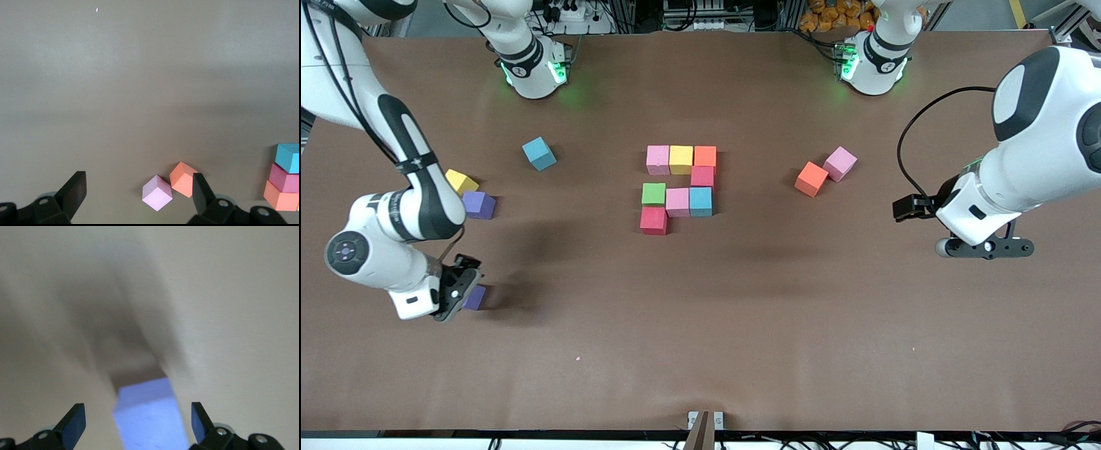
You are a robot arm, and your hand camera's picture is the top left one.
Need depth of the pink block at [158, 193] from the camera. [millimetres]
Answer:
Approx. 505 millimetres.
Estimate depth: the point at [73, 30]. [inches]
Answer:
Approx. 17 inches.
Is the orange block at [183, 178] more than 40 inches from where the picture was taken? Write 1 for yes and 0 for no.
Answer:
0
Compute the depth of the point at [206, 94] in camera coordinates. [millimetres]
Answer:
Approx. 487 millimetres.
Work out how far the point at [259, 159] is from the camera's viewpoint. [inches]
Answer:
Approx. 21 inches.
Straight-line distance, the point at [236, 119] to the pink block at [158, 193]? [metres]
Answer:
Approx. 0.30 metres.
